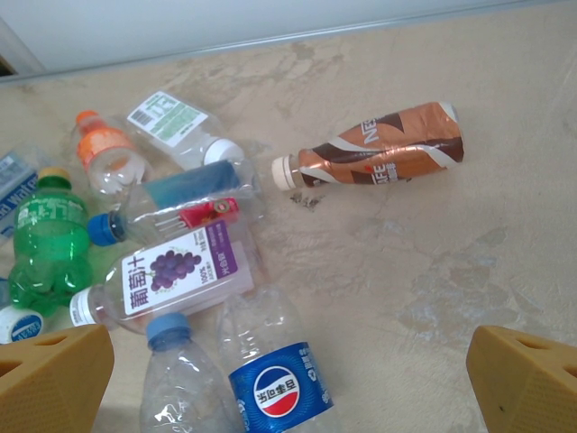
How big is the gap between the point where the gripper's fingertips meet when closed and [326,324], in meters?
0.193

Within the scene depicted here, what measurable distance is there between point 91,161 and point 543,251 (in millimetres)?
410

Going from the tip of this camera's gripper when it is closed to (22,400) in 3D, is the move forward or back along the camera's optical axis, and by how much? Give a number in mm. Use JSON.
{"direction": "back", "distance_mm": 28}

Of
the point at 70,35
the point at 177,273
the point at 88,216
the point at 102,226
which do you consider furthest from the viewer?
the point at 70,35

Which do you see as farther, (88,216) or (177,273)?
(88,216)

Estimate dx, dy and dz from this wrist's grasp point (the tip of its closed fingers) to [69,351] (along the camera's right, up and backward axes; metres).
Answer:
(-0.049, 0.003, 0.015)

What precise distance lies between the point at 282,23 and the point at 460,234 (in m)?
0.448

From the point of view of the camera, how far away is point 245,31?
581 millimetres

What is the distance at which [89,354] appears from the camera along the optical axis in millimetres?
86

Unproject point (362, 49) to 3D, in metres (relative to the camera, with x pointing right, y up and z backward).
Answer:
(0.098, 0.211, -0.452)

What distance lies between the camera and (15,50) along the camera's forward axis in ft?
2.166

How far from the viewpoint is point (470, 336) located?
0.251m

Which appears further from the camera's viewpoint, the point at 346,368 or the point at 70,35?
the point at 70,35

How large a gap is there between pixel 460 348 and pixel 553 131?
229 mm

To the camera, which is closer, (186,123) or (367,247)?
(367,247)

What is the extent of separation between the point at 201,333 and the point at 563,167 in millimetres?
342

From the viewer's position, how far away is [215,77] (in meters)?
0.484

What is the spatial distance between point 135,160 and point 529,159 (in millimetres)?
383

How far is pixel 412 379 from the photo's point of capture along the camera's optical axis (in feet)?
0.803

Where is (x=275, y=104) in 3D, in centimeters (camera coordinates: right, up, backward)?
(-1.3, 13.3, -42.9)

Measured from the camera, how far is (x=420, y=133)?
0.284 m

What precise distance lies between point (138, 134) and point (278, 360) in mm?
315

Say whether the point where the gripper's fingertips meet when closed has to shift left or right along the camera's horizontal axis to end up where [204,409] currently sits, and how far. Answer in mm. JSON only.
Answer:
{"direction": "left", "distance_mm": 53}

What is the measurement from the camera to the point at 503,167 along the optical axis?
12.58 inches

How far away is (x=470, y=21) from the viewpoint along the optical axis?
1.445 feet

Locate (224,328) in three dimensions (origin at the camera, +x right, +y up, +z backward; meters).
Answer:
(-0.040, -0.074, -0.230)

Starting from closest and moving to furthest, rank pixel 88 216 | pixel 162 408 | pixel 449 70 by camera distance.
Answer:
pixel 162 408 → pixel 88 216 → pixel 449 70
